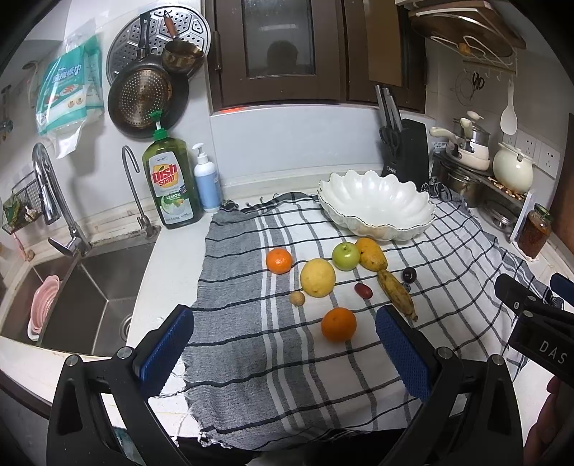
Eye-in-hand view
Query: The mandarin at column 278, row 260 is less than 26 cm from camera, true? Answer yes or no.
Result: no
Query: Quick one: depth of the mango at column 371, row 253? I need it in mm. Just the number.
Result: 364
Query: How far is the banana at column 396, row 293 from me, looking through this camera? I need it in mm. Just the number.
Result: 301
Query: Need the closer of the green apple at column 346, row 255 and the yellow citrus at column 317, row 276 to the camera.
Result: yellow citrus
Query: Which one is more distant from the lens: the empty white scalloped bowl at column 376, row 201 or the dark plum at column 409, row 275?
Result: empty white scalloped bowl
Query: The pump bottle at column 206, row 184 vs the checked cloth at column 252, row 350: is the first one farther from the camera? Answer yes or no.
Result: yes
